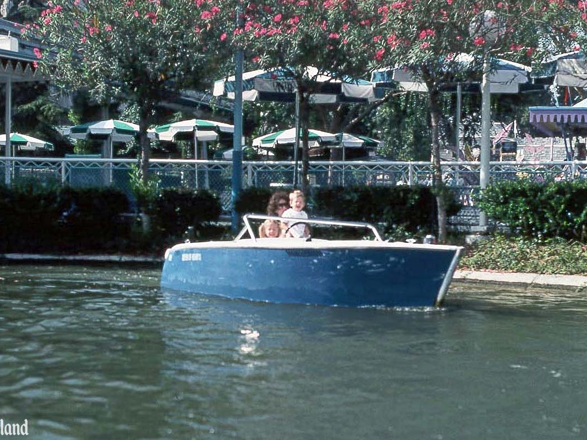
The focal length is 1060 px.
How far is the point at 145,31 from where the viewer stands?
64.6ft

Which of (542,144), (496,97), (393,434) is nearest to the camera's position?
(393,434)

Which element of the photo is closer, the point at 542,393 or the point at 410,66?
the point at 542,393

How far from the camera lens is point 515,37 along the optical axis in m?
17.9

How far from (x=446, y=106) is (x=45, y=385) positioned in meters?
30.0

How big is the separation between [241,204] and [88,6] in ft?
15.6

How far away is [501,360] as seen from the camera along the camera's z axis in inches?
389

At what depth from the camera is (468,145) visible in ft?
130

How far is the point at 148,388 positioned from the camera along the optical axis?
843 cm

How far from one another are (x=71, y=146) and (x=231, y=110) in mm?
6941

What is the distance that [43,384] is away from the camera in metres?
8.50

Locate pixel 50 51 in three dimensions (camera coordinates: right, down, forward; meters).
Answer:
(-5.18, -3.59, 22.53)

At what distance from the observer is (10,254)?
64.0 ft

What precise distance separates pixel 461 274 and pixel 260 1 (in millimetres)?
6634

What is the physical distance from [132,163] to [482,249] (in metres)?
7.70

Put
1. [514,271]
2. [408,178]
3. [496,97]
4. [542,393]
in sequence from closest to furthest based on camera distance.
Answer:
[542,393], [514,271], [408,178], [496,97]

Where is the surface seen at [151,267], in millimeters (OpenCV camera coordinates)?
(-2502, 829, 18632)

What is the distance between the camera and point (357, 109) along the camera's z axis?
125 feet

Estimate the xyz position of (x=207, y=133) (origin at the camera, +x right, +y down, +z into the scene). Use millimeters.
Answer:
(-2762, -2771, 34036)

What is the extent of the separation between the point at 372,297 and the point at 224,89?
30.8 feet

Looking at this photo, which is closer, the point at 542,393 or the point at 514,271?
the point at 542,393

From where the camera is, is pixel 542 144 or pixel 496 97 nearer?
pixel 496 97

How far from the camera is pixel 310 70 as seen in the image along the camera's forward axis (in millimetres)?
20645
